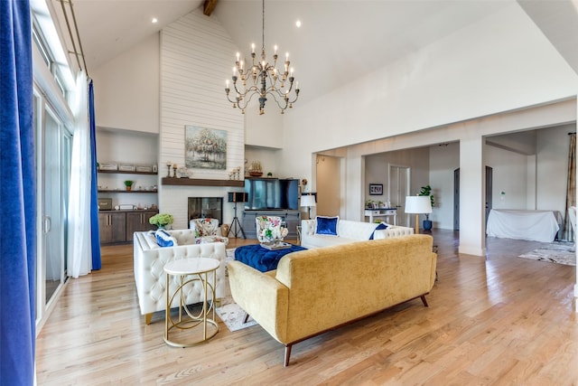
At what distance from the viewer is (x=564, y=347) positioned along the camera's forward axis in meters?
2.19

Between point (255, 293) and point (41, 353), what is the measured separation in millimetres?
1735

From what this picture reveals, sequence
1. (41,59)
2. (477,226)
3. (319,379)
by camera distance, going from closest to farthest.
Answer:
1. (319,379)
2. (41,59)
3. (477,226)

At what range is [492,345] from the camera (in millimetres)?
2227

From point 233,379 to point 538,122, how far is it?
5992 millimetres

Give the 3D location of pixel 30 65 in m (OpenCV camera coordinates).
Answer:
(-1.16, -0.57, 1.19)

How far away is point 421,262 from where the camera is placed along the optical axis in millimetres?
2854

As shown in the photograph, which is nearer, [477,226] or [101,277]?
[101,277]

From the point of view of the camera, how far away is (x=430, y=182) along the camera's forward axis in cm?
1023

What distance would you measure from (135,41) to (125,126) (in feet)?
6.51

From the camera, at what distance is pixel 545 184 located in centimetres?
794

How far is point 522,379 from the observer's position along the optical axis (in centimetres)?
183

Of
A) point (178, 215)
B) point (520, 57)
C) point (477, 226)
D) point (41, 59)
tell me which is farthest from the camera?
point (178, 215)

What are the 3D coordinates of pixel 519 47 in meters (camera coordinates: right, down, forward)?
(3.42, -2.15, 3.93)

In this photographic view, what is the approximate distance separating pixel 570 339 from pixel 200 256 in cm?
349

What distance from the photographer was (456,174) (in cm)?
951

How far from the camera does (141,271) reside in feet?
8.56

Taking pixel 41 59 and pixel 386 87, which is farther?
pixel 386 87

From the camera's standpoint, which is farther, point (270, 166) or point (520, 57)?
point (270, 166)

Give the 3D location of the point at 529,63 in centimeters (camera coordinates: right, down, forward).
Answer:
(347, -186, 383)

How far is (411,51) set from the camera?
205 inches

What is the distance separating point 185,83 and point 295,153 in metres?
3.63

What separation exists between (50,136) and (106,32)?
2.62 m
